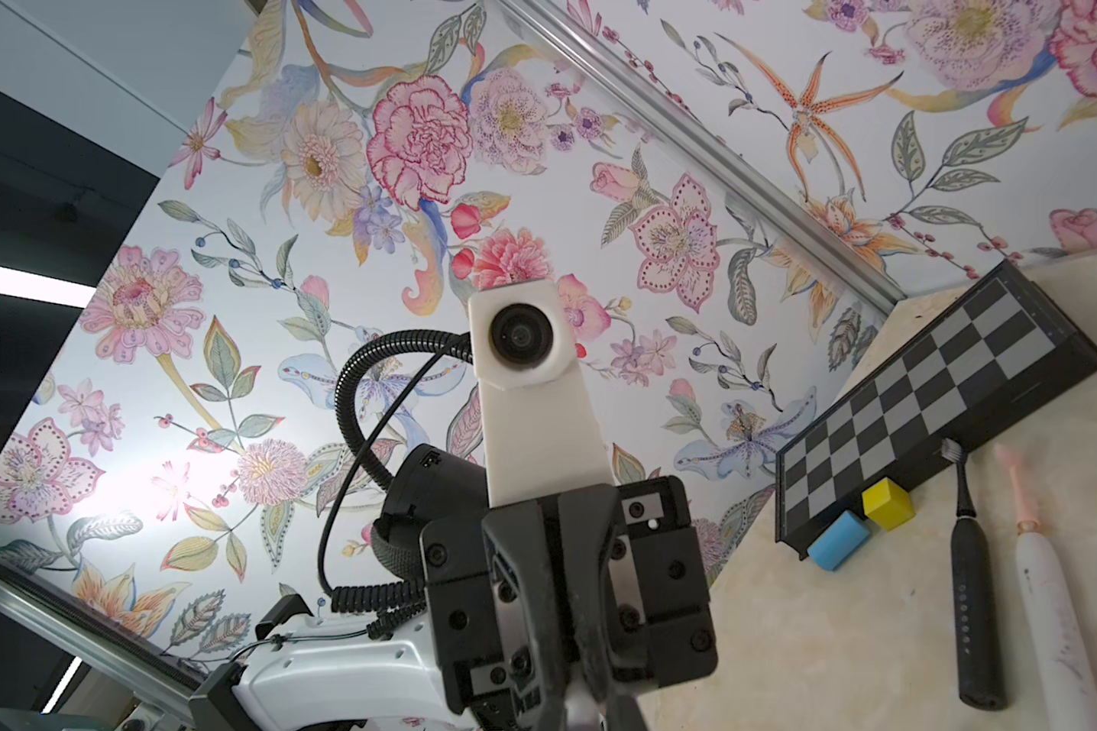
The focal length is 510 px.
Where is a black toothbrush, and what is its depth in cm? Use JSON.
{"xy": [973, 587], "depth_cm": 36.6}
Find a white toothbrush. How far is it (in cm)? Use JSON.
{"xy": [1055, 626], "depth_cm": 30.4}
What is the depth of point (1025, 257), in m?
0.54
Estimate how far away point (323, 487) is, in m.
0.75
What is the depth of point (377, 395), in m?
0.74
